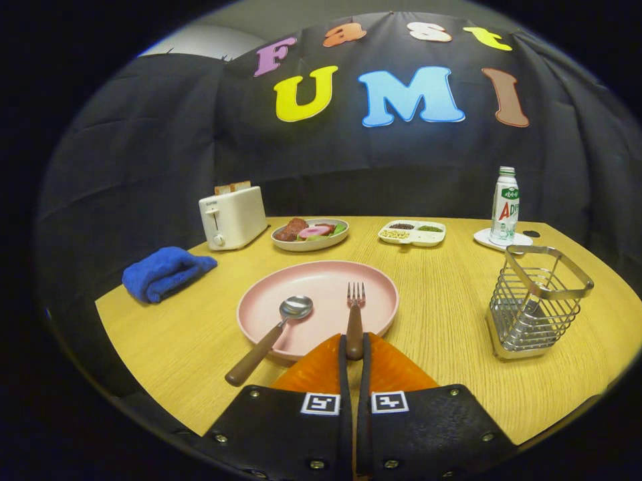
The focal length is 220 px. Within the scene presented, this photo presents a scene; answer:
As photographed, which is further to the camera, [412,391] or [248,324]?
[248,324]

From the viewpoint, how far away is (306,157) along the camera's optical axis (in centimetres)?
78.8

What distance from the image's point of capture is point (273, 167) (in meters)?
0.874

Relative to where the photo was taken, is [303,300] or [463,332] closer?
[463,332]

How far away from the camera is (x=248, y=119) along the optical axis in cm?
83.4

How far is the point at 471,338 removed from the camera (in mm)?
173

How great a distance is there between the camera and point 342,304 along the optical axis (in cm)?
28.3

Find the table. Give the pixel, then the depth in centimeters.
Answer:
(445,334), 19.2 centimeters

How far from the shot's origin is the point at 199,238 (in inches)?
41.08

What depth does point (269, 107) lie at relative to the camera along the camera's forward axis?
0.768 metres

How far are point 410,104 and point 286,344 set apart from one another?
0.792 meters

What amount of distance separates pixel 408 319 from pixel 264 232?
2.012 feet

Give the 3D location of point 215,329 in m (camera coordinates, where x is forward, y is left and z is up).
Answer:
(0.256, 0.152, -0.137)

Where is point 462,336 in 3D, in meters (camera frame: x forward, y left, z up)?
(0.181, -0.150, -0.121)

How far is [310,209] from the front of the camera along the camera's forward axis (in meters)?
0.875

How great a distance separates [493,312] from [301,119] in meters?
0.888

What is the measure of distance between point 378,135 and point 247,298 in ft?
2.209

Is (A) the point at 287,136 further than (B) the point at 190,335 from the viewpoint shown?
Yes
